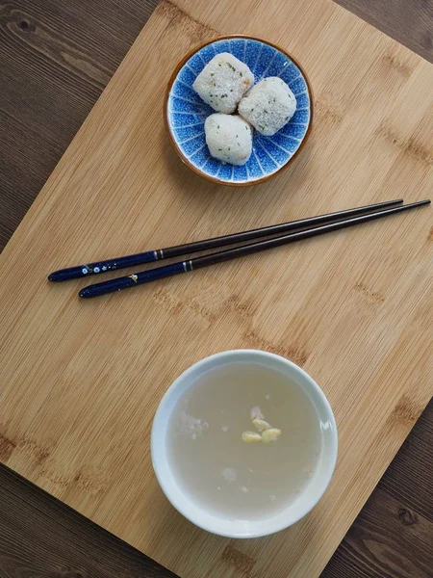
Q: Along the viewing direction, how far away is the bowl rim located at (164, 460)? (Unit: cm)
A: About 57.1 centimetres.
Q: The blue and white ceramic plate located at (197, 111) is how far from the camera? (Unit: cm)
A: About 59.6 centimetres.
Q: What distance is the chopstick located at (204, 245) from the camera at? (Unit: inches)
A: About 23.4 inches.
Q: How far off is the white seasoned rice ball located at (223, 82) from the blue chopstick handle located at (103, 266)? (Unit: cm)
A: About 14.1 centimetres.
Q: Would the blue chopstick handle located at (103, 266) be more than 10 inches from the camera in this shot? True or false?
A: True.
